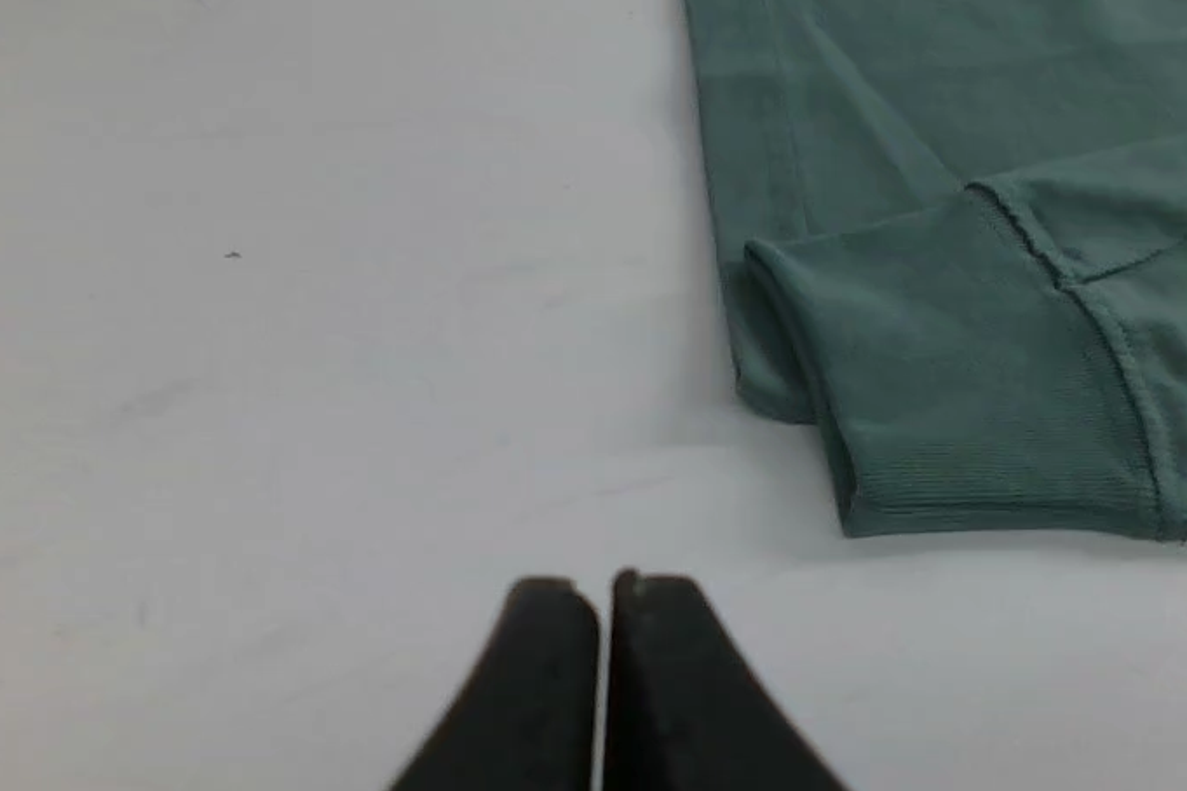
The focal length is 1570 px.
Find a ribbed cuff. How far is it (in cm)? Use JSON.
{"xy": [969, 394], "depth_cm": 31.4}
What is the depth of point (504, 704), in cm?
9.3
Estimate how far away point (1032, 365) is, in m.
0.32
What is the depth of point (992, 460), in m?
0.30
